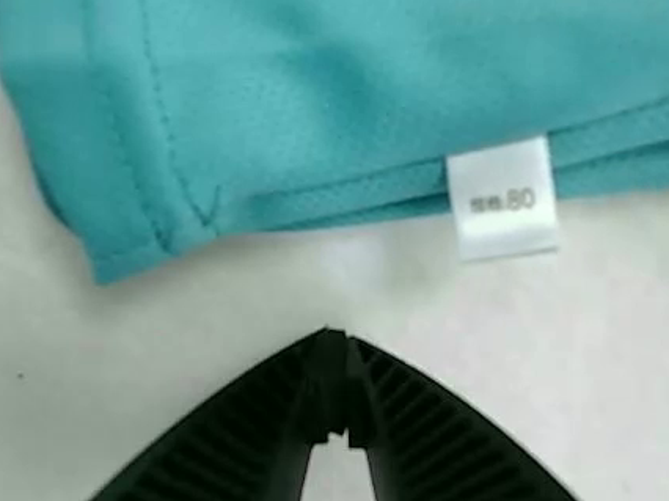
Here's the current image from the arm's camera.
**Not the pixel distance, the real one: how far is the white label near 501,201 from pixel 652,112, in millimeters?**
Approx. 29 mm.

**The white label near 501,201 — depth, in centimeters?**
Approx. 10.3 cm.

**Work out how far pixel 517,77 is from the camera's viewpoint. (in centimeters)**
Approx. 10.0 cm.

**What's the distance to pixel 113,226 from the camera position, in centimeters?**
Approx. 11.4 cm.

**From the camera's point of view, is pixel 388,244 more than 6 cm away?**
Yes.

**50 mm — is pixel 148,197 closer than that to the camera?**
No.

